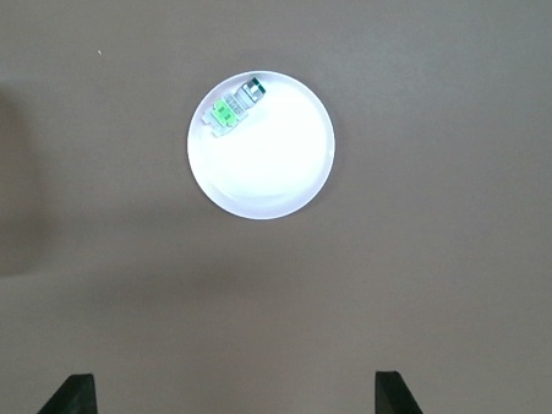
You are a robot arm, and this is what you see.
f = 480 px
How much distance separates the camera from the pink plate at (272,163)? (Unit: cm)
The pink plate at (272,163) sits about 61.3 centimeters away.
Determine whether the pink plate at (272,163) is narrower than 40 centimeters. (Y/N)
Y
